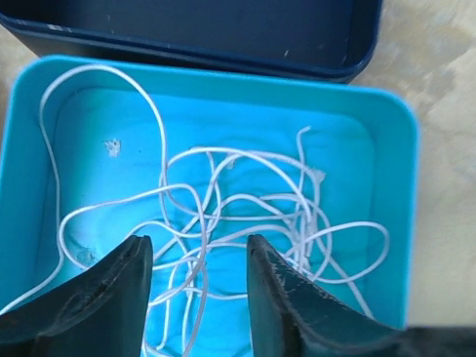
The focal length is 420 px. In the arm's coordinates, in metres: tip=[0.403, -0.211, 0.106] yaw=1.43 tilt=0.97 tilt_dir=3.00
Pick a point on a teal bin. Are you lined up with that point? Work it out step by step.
Teal bin: pixel (397, 179)
Spot straight below the gripper: (204, 239)
Gap right in the image ≈ 0.093 m
Gap up in the image ≈ 0.029 m
Image right, in the arm's axes = (cos(yaw), sin(yaw)) = (cos(1.43), sin(1.43)) = (0.140, 0.990)
Image up, in the arm's axes = (-sin(yaw), cos(yaw)) = (-0.990, 0.140)
Move = gap right × image right + gap up × image up = 0.093 × (0.140, 0.990) + 0.029 × (-0.990, 0.140) = (-0.016, 0.096) m
Goal = tip + move = (0.403, -0.211) + (-0.016, 0.096) = (0.387, -0.115) m
Distance to move = √((-0.016)² + 0.096²) = 0.097 m
Lined up (within 0.02 m)? 0.097 ≥ 0.02, so no
